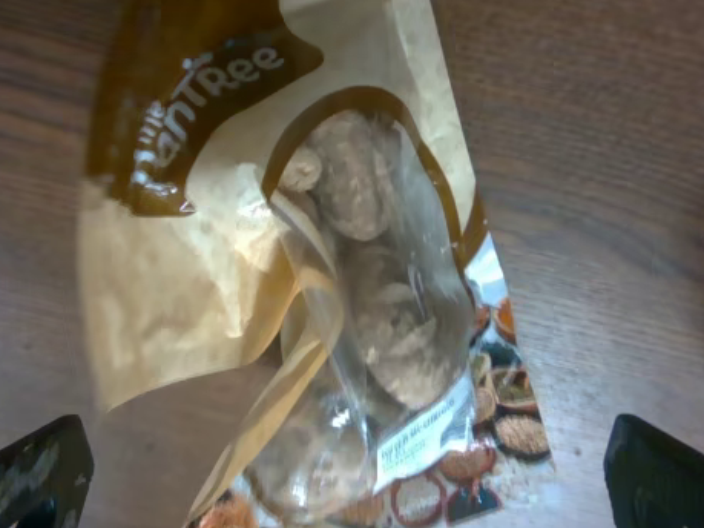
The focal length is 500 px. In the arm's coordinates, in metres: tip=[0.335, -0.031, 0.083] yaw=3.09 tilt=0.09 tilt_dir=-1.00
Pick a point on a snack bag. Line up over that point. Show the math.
Snack bag: at (344, 277)
Spot straight below the gripper: (361, 335)
Error right in the image ≈ -0.005 m
Error up in the image ≈ 0.015 m
Image right, in the arm's axes = (cos(yaw), sin(yaw)) = (cos(3.09), sin(3.09)) = (-0.999, 0.052)
Image up, in the arm's axes = (-sin(yaw), cos(yaw)) = (-0.052, -0.999)
Move = error right × image right + error up × image up = -0.005 × (-0.999, 0.052) + 0.015 × (-0.052, -0.999) = (0.004, -0.015) m
Target = tip + move = (0.335, -0.031) + (0.004, -0.015) = (0.339, -0.046) m
Length of the move = √(0.004² + (-0.015)²) = 0.016 m
Already lined up (within 0.02 m)? 0.016 < 0.02, so yes
